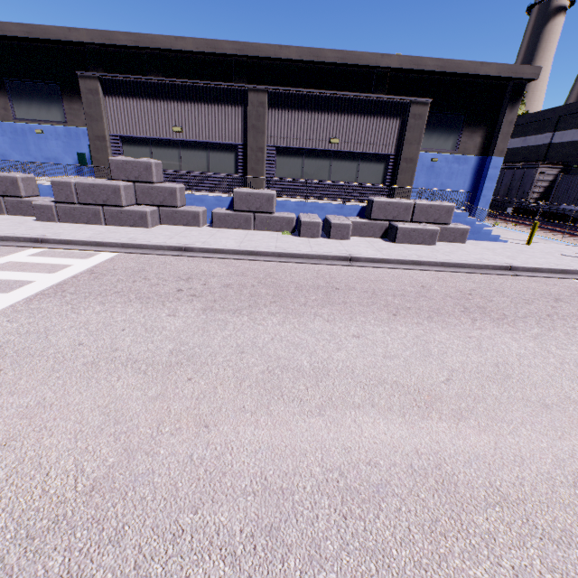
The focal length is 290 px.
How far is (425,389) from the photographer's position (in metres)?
4.37

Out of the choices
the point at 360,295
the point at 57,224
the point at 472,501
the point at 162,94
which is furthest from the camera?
the point at 162,94

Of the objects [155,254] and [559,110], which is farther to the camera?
[559,110]

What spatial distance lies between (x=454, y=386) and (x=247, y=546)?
363 cm

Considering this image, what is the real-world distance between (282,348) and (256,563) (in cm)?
308

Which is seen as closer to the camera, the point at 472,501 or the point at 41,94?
the point at 472,501

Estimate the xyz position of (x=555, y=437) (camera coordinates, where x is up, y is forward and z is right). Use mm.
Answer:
(-1888, 3672, 3391)

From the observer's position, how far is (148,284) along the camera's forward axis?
24.6 feet

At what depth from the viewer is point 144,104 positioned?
46.9 feet

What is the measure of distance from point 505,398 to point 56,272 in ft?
34.2

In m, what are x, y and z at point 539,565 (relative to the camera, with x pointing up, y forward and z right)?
(-2.30, 2.40, 2.08)

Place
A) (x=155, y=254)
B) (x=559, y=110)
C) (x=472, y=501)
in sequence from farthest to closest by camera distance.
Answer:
(x=559, y=110) → (x=155, y=254) → (x=472, y=501)

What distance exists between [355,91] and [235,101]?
11.2 meters

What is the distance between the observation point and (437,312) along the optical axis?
701 centimetres

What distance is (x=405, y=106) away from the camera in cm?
1445

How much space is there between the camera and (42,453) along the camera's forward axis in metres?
3.03

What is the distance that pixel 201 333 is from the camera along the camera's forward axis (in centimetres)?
544

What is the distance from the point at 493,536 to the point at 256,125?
16.2 meters

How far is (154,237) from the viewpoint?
37.3ft

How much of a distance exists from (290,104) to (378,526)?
53.6ft

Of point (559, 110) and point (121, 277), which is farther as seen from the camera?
point (559, 110)

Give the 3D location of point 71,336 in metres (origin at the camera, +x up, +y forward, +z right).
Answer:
(-0.83, 5.08, -3.82)

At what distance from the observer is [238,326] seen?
5.78 meters
